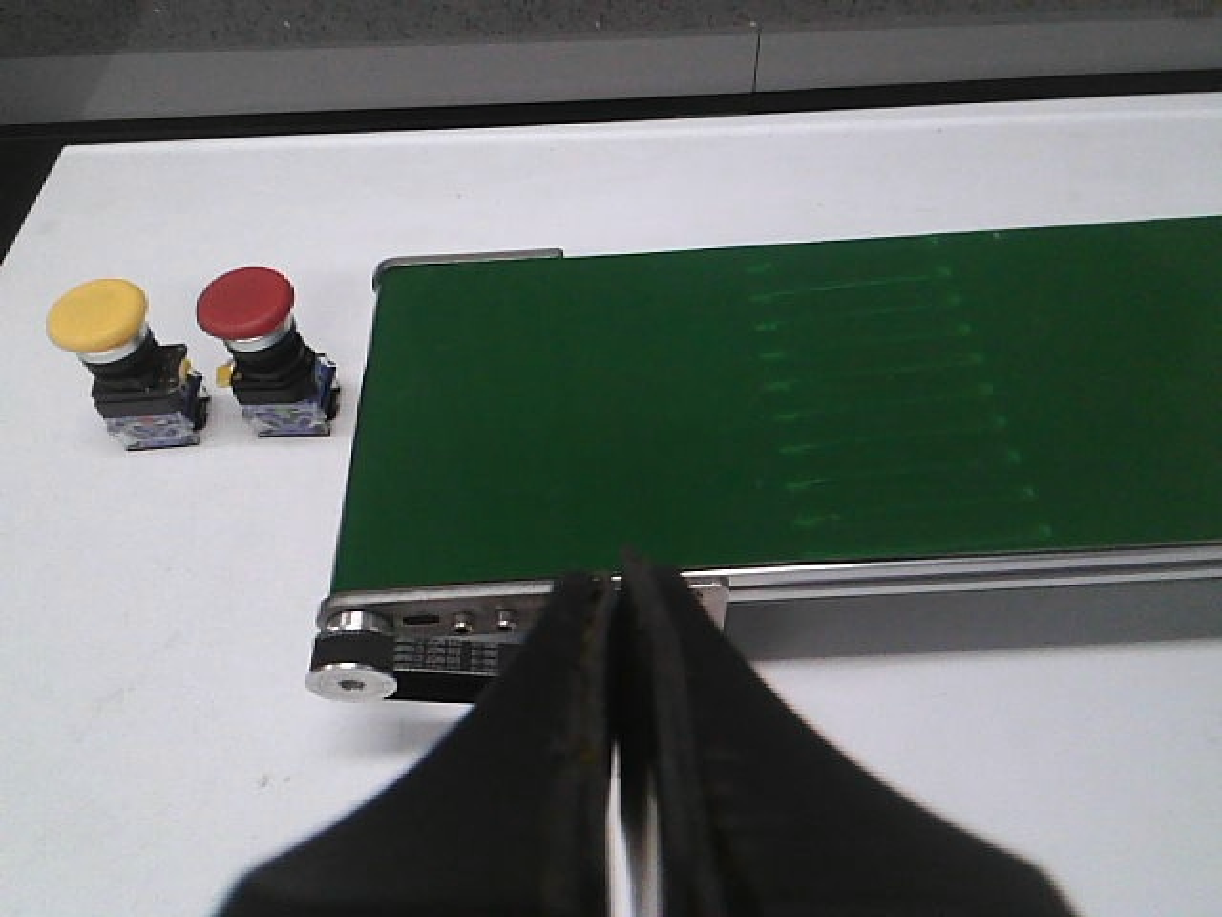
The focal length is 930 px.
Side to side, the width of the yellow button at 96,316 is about 3.7 cm.
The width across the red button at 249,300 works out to 3.7 cm.
